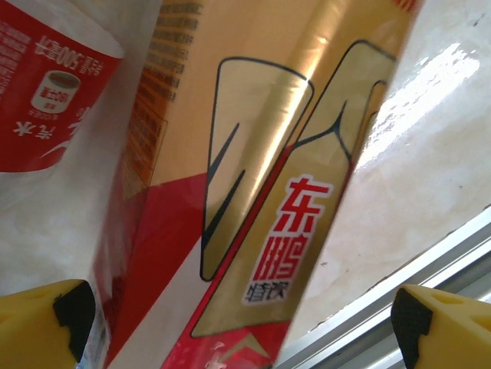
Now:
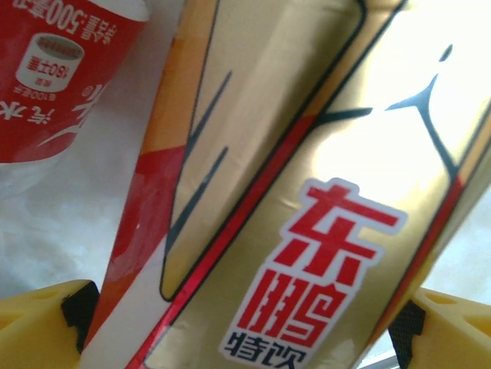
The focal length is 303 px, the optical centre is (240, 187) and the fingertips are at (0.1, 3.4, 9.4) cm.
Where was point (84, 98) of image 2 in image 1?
[77, 117]
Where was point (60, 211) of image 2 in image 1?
[46, 224]
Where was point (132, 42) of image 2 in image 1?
[112, 74]
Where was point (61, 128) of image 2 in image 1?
[58, 143]
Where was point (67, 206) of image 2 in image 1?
[56, 217]
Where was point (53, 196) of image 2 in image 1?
[40, 209]
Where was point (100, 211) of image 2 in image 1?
[87, 218]
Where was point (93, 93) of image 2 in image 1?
[83, 114]
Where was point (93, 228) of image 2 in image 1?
[80, 236]
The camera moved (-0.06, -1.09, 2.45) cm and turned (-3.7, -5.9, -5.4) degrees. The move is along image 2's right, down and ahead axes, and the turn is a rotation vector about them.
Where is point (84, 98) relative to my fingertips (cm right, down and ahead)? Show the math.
In image 1: (77, 117)
Lens distortion: small
Corrected for the turn = (77, 117) rotated by (3.7, 5.9, 5.4) degrees = (121, 87)
Disparity in x = 121 - 84 = 37 px
Pixels from centre = 121 - 240 = -119 px
Depth = (focal length · move right - pixels from centre · move ahead) / disparity = (303 · (-0.06) - (-119) · 2.45) / 37 = (-18.18 - (-291.55)) / 37 = 273.37 / 37 = 7.4 cm
Right of the camera = (x - centre x) · depth / focal length = (84 - 240) · 7.4 / 303 = -3.8 cm
Down from the camera = (y - centre y) · depth / focal length = (98 - 187) · 7.4 / 303 = -2.2 cm
Offset = (right, down, depth) - fingertips = (-3.8, -2.2, 7.4) - (0.1, 3.4, 9.4) = (-3.9, -5.6, -2.0) cm
Between the fingers? no
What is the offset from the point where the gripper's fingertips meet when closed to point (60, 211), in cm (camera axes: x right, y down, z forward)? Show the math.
In image 1: (46, 224)
Lens distortion: small
Corrected for the turn = (46, 224) rotated by (3.7, 5.9, 5.4) degrees = (86, 187)
Disparity in x = 86 - 60 = 26 px
Pixels from centre = 86 - 240 = -154 px
Depth = (focal length · move right - pixels from centre · move ahead) / disparity = (303 · (-0.06) - (-154) · 2.45) / 26 = (-18.18 - (-377.3)) / 26 = 359.12 / 26 = 13.8 cm
Right of the camera = (x - centre x) · depth / focal length = (60 - 240) · 13.8 / 303 = -8.2 cm
Down from the camera = (y - centre y) · depth / focal length = (211 - 187) · 13.8 / 303 = 1.1 cm
Offset = (right, down, depth) - fingertips = (-8.2, 1.1, 13.8) - (0.1, 3.4, 9.4) = (-8.3, -2.3, 4.4) cm
Between the fingers? no
